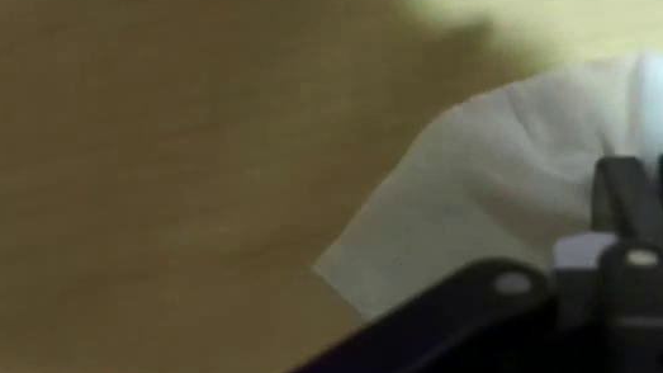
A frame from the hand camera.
From where the picture was taken, point (344, 175) is about 7.6 in away.
Of point (569, 199) and point (639, 249), the more distant from the viewpoint is point (569, 199).
In camera coordinates, point (473, 220) has a depth of 7.0 in.
